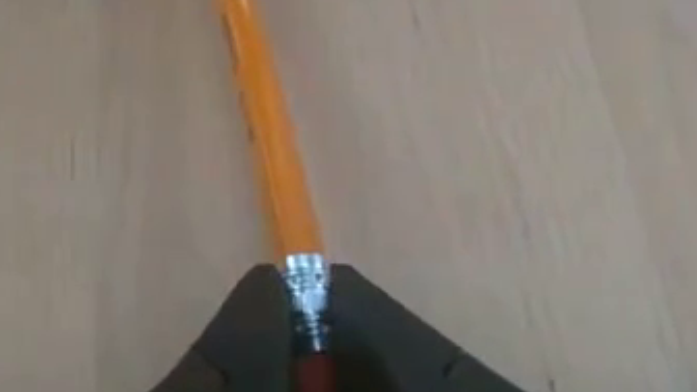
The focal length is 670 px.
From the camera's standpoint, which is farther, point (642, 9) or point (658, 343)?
point (642, 9)

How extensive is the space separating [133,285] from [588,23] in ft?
0.299

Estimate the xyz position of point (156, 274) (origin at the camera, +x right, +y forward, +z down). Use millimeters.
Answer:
(-30, 102, 12)

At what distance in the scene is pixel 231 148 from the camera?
11.2cm

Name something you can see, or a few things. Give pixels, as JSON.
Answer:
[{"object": "red eraser", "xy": [303, 374]}, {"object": "metal band", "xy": [303, 278]}]

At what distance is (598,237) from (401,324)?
0.042 m

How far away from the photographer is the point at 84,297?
0.100 metres

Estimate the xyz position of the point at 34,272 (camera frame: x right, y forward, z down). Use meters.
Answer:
(-0.049, 0.100, 0.012)

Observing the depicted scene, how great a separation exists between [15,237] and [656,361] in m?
0.100

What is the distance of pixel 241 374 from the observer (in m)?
0.070

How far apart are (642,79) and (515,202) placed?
33 mm

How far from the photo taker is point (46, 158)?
0.107m

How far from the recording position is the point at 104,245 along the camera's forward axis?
0.338 ft

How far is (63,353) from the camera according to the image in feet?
0.316

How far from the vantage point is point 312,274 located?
100mm

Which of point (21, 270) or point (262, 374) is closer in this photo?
point (262, 374)

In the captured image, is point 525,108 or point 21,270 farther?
point 525,108

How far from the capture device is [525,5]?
128mm
